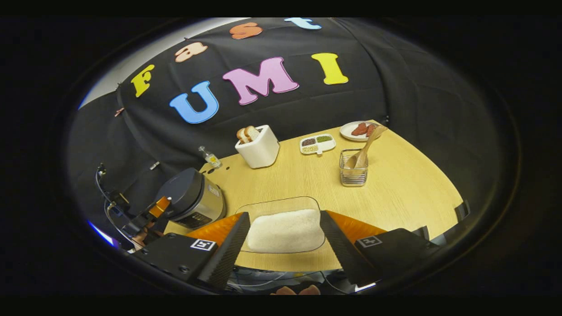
Question: Tell me the distance between the camera and point (202, 216).
Answer: 32.7 centimeters

Question: Tell me the distance between the camera and point (277, 215).
Answer: 35.8 centimeters

Question: Tell me the distance between the camera and point (241, 125).
Answer: 80.2 centimeters

Question: Tell me the distance between the camera and point (306, 127).
Answer: 81.2 centimeters

Question: Tell me the distance between the camera and point (193, 172).
Answer: 39.3 centimeters

Question: Tell me the distance between the camera and point (302, 247).
Answer: 25.2 centimeters

Question: Give the depth of point (230, 143) relative to the camera.
Answer: 88.1 centimeters

